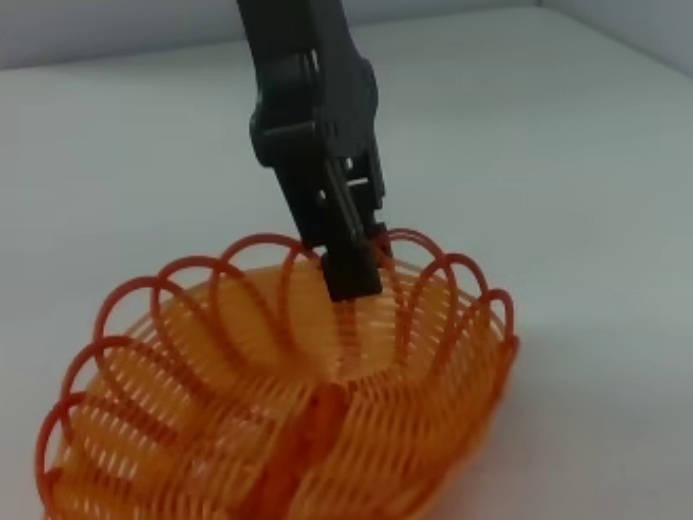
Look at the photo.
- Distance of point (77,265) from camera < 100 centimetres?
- yes
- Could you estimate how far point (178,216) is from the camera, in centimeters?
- around 64.4 centimetres
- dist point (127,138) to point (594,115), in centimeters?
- around 27.6 centimetres
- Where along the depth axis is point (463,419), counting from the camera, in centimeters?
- around 41.1 centimetres
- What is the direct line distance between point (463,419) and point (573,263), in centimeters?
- around 18.6 centimetres
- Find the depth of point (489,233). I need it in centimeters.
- around 61.0 centimetres
